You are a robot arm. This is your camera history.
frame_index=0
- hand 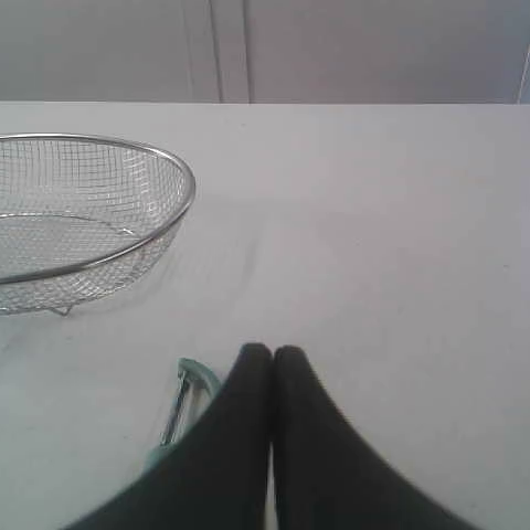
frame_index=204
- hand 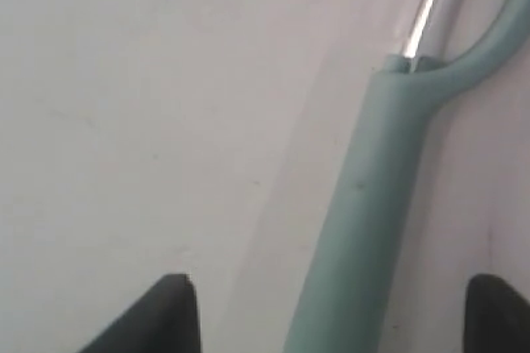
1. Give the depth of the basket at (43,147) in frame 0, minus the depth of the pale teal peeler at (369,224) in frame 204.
13.2 inches.
